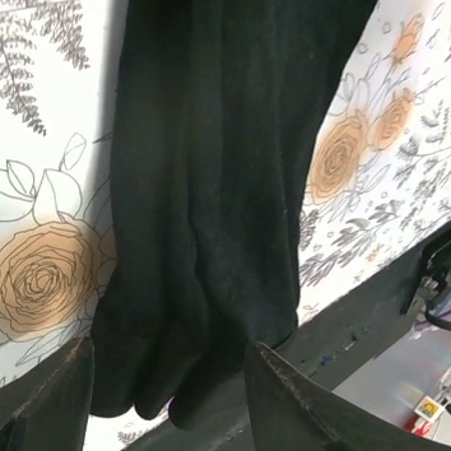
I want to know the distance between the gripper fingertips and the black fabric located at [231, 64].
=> 8.2 cm
